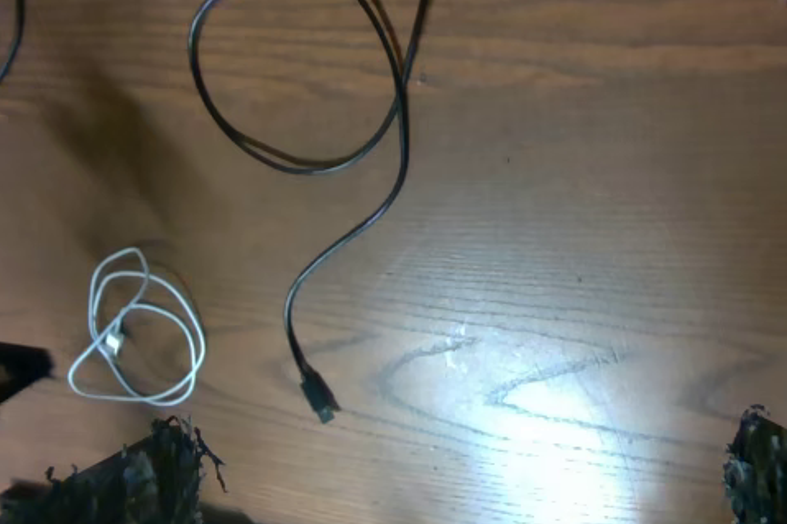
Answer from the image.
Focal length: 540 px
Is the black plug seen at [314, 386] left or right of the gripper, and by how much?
Just about 11.5 centimetres left.
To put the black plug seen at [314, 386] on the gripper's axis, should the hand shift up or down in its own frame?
You'd move down.
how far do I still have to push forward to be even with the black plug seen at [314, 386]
29.3 centimetres.
